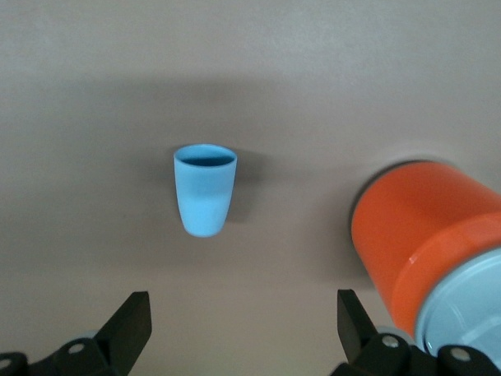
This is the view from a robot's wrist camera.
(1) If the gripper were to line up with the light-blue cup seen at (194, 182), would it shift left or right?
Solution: Left!
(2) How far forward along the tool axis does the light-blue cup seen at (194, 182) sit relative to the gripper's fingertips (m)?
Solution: Estimated 0.220 metres.
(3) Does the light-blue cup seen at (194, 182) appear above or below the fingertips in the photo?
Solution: In the photo, the light-blue cup seen at (194, 182) is above the fingertips.
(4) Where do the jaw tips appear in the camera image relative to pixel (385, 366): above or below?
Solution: The jaw tips appear above pixel (385, 366) in the camera image.
